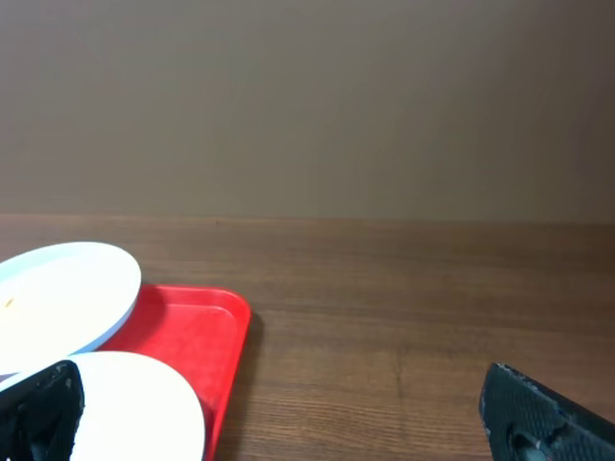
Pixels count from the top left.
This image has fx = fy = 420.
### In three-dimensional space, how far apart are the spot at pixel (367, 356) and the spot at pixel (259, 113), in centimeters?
35.1 cm

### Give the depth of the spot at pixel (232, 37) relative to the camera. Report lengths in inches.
20.3 in

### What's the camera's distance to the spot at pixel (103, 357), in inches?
12.5 in

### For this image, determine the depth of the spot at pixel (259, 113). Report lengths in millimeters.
558 mm

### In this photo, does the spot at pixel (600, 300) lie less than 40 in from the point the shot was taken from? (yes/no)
yes

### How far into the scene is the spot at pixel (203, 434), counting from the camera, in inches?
10.2 in

